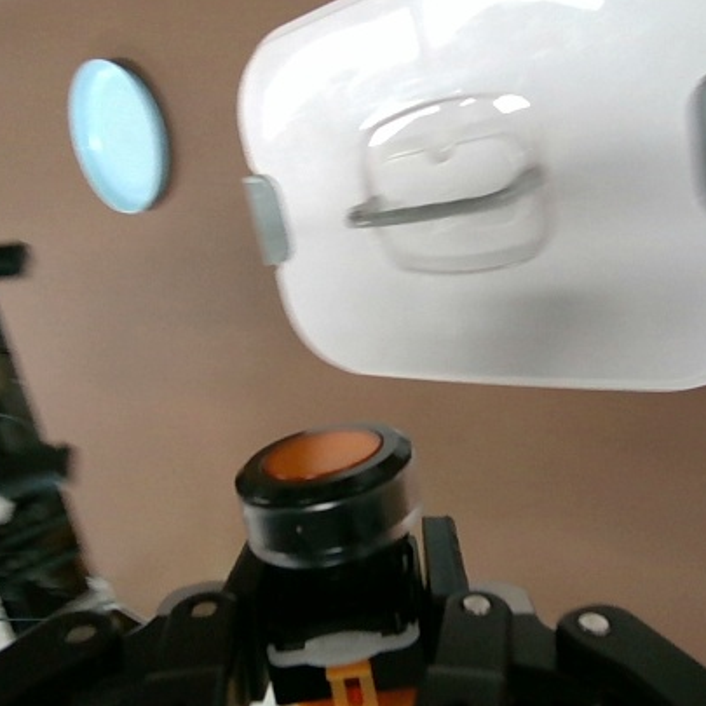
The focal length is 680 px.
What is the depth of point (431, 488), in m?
0.687
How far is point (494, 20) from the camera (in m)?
0.338
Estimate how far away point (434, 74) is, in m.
0.370
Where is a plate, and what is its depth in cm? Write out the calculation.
Pixel: (119, 131)
Opposite edges: (105, 59), (132, 212)
Apparent size = √((132 − 105)² + (212 − 59)²) = 155 px
Real size ≈ 18.2 cm
Depth = focal length × real size ÷ apparent size = 680 × 18.2 ÷ 155 = 79.8 cm
